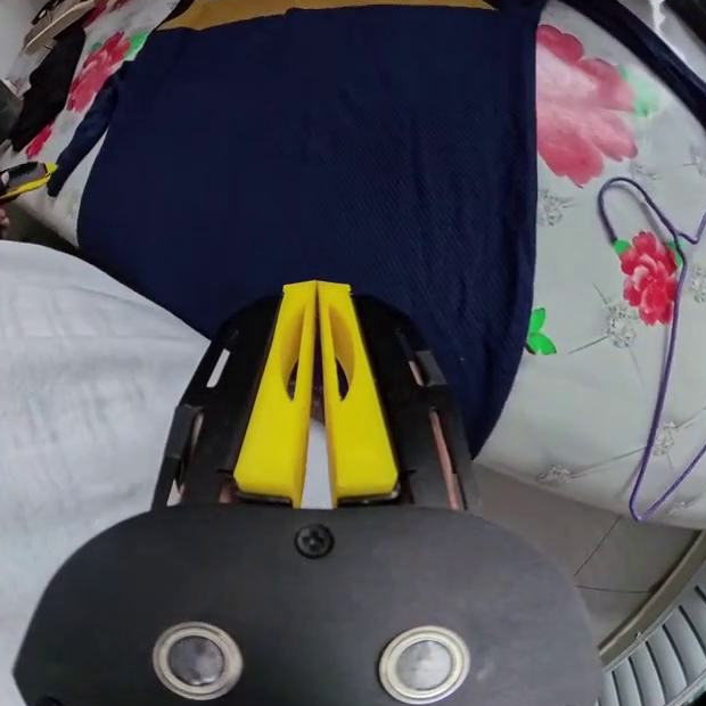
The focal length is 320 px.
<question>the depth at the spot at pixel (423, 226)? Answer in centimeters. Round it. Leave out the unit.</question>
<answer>25</answer>
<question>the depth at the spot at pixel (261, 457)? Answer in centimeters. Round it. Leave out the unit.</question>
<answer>7</answer>
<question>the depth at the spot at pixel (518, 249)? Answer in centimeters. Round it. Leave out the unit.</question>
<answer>23</answer>
